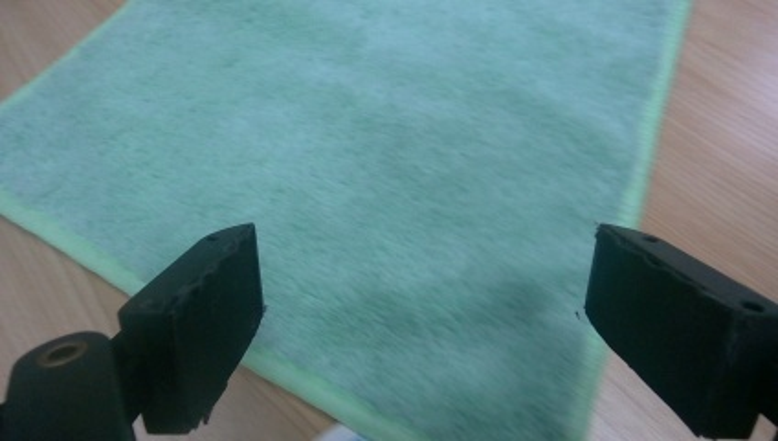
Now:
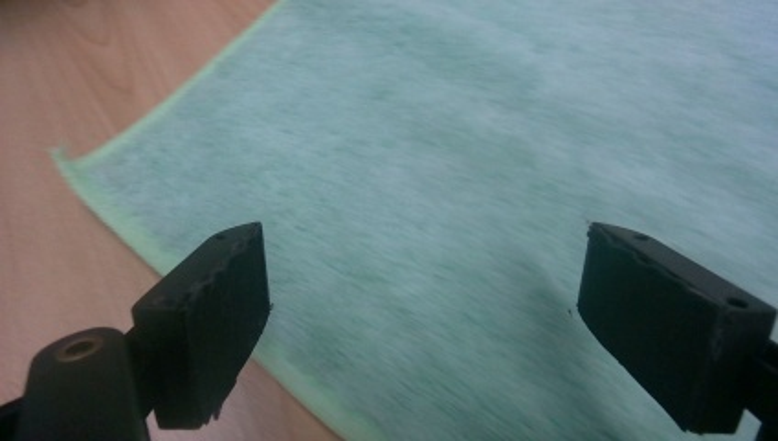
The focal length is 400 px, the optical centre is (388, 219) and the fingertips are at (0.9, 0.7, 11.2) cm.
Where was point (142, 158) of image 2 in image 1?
[6, 134]
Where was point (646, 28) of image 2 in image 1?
out of view
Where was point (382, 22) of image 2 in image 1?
[233, 4]
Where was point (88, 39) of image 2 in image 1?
out of view
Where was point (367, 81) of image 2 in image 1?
[220, 53]
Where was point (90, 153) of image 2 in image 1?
out of view
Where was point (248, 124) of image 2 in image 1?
[110, 96]
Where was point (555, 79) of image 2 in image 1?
[379, 38]
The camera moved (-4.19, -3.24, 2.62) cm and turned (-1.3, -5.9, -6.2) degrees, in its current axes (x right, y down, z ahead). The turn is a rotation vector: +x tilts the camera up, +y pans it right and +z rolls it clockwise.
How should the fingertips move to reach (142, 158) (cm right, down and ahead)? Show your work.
Match in image 1: (6, 134)
Lens distortion: small
Corrected for the turn = (6, 134) rotated by (1.3, 5.9, 6.2) degrees = (87, 97)
Disparity in y = 97 − 158 = -61 px
Pixels from centre = 97 − 219 = -122 px
Depth = (focal length × move down − pixels from centre × move ahead) ÷ disparity = (400 × (-3.24) − (-122) × 2.62) ÷ (-61) = (-1296 − (-319.64)) ÷ (-61) = -976.36 ÷ (-61) = 16.0 cm
Right of the camera = (x − centre x) × depth ÷ focal length = (142 − 388) × 16.0 ÷ 400 = -9.8 cm
Down from the camera = (y − centre y) × depth ÷ focal length = (158 − 219) × 16.0 ÷ 400 = -2.4 cm
From the fingertips = (right, down, depth) − fingertips = (-9.8, -2.4, 16.0) − (0.9, 0.7, 11.2) = (-10.7, -3.1, 4.8) cm
Between the fingers? no
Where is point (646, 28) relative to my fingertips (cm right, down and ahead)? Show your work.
Match in image 1: out of view, so can't triangulate
Depth ≈ 16.3 cm
Right of the camera ≈ 10.7 cm
Down from the camera ≈ -7.9 cm
From the fingertips = (right, down, depth) − fingertips = (10.7, -7.9, 16.3) − (0.9, 0.7, 11.2) = (9.8, -8.6, 5.1) cm
Between the fingers? no
